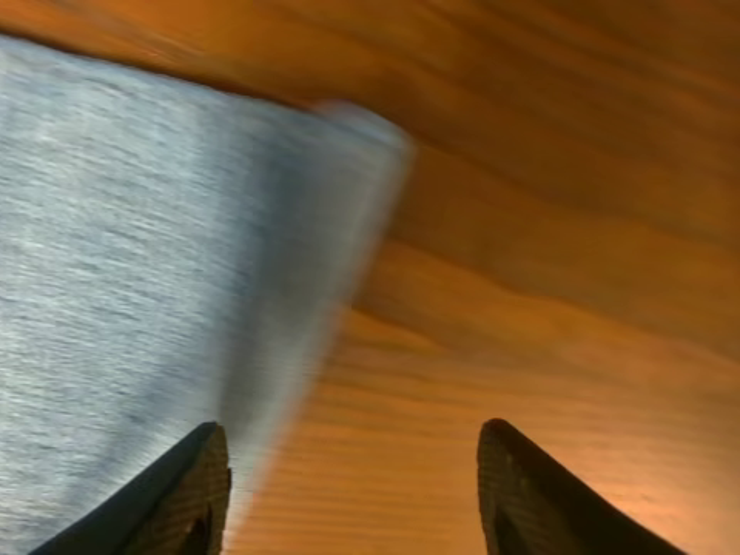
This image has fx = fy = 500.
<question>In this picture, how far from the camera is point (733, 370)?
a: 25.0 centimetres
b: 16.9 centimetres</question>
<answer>b</answer>
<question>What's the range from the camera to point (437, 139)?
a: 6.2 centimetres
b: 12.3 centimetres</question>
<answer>b</answer>
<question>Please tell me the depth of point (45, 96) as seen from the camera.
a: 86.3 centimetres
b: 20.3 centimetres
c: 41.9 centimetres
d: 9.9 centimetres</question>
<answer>d</answer>
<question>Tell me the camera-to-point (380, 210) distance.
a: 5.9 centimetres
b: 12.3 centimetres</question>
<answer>b</answer>
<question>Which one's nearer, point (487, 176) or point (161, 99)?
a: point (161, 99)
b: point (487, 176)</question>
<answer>a</answer>
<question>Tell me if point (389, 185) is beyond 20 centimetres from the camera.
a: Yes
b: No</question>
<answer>b</answer>
